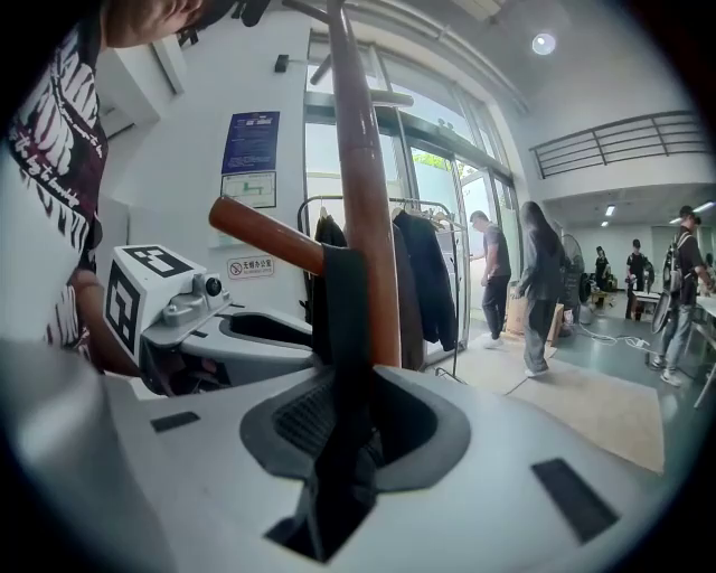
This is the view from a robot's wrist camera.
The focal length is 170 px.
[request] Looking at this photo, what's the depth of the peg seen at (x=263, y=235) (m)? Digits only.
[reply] 0.071
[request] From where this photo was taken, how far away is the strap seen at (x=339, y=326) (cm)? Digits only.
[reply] 9.8
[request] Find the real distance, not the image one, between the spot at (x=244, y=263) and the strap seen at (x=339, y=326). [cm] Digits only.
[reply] 88.4
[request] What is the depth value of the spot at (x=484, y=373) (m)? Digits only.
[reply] 1.365
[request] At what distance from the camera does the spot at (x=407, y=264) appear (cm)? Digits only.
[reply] 75.6
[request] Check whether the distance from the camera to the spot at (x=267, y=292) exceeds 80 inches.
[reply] No
